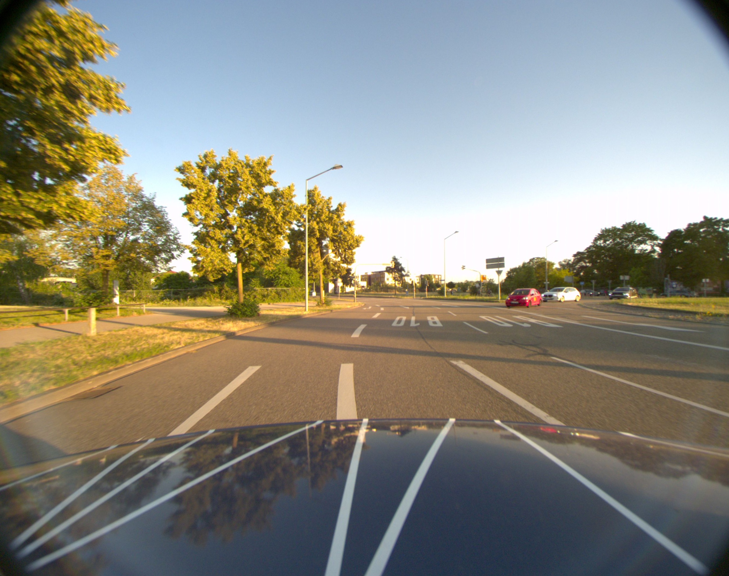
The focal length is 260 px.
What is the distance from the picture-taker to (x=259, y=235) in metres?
12.9

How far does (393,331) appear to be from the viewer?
980 centimetres

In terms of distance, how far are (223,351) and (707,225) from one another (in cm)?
8253

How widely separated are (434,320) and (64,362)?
41.7ft

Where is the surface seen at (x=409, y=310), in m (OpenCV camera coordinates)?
(3.41, 1.51, 20.23)

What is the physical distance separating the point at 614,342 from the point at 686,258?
73.2 m

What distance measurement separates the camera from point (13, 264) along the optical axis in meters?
6.26

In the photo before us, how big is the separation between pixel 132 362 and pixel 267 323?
657 cm

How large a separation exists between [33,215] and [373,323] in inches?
434

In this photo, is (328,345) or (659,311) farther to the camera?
(659,311)

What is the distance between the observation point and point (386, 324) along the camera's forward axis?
39.3ft

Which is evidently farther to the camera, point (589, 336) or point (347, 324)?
point (347, 324)

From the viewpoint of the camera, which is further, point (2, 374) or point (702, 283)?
point (702, 283)

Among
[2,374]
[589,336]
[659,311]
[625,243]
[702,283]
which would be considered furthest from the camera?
[625,243]

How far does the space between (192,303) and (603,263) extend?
3849 inches

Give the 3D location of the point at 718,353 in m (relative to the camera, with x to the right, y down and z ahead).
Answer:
(8.07, 1.44, 5.87)

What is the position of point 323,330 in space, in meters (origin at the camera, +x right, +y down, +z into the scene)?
(-1.76, 1.64, 10.69)

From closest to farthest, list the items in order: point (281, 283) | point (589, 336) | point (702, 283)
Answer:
point (589, 336), point (281, 283), point (702, 283)

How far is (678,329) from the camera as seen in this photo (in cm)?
901

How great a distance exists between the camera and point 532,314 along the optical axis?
1480cm

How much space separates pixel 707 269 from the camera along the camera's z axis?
165 feet

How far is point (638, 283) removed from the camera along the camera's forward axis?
60.5m

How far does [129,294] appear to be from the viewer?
27.5 metres
